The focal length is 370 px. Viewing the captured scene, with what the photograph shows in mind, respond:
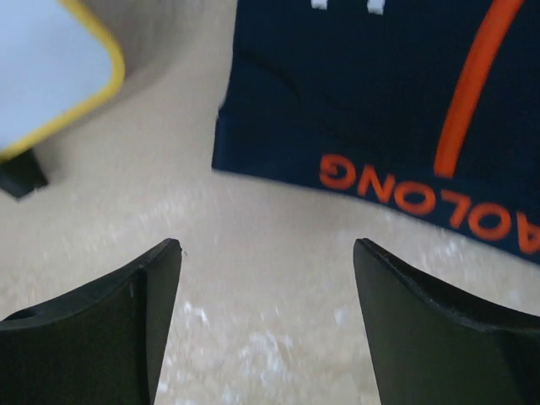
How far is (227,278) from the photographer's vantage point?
0.750 ft

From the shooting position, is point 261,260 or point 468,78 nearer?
point 468,78

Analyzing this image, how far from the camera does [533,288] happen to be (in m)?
0.202

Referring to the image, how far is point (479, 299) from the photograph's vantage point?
86 mm

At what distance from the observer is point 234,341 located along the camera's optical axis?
236mm

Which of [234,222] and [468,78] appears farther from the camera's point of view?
[234,222]

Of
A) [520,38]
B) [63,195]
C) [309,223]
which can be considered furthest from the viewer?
[63,195]

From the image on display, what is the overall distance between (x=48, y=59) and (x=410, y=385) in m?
0.196

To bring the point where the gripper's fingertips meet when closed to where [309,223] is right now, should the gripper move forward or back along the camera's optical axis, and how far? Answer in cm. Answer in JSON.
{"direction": "forward", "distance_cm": 6.4}

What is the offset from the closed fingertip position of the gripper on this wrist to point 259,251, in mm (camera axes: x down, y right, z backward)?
(12, -5, -72)

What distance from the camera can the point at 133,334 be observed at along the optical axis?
97mm

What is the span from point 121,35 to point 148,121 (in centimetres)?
5.0

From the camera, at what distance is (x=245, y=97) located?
19.7 centimetres

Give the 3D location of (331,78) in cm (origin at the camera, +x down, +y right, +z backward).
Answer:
(-6.3, 3.1, -18.7)

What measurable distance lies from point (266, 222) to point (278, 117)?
0.201 feet

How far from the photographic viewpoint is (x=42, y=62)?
17.1cm

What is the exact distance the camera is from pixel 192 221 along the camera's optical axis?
8.85 inches

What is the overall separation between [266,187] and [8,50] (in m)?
0.139

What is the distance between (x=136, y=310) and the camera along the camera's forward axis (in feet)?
0.324

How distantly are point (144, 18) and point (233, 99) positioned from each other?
70 mm

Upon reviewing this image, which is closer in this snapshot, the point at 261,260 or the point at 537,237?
the point at 537,237

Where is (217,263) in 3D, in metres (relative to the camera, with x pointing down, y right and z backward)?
(0.038, -0.033, -0.228)

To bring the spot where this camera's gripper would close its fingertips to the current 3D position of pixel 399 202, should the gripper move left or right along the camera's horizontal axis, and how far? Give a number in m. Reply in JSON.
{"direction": "right", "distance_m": 0.070}

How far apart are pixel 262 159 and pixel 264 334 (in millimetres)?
112

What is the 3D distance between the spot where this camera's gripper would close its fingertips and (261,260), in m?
0.076

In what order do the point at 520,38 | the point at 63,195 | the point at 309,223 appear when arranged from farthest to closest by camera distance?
the point at 63,195 → the point at 309,223 → the point at 520,38

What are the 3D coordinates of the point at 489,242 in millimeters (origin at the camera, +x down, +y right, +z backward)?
(21, 114, -188)
